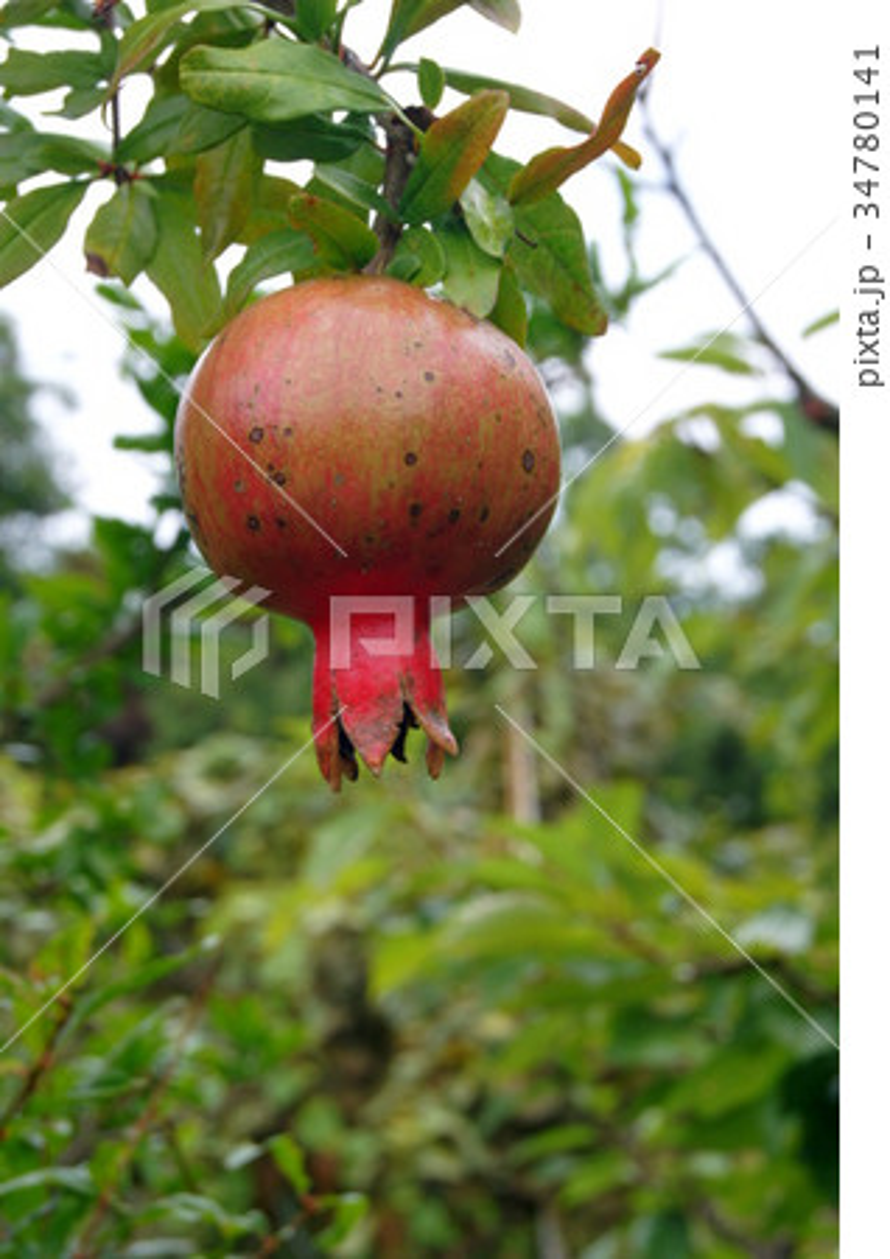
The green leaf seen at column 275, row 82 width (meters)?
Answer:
0.017 meters.
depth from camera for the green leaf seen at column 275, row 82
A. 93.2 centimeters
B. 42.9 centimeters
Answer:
B
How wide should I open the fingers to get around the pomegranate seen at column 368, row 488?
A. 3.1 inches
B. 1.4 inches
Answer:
A
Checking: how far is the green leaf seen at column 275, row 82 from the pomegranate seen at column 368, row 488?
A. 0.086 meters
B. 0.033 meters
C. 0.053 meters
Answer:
A
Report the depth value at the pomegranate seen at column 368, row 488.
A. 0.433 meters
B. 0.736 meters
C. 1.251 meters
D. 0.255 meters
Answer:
A
